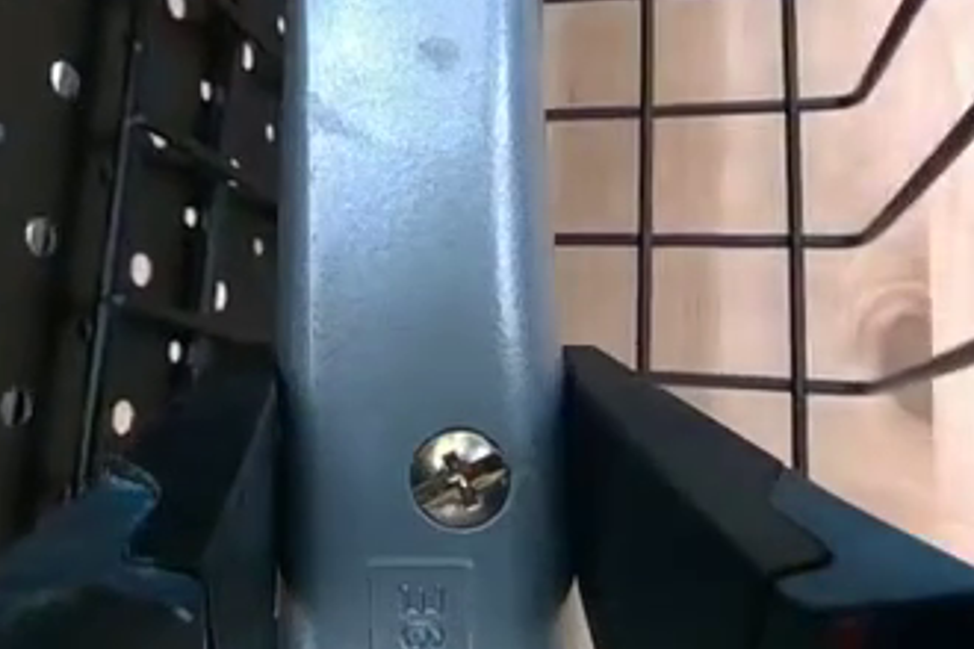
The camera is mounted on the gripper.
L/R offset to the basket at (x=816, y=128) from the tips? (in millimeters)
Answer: Something like 101 millimeters right.
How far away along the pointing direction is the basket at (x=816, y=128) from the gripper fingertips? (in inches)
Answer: 5.0 inches.
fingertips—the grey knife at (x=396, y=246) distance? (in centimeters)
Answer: roughly 3.5 centimeters
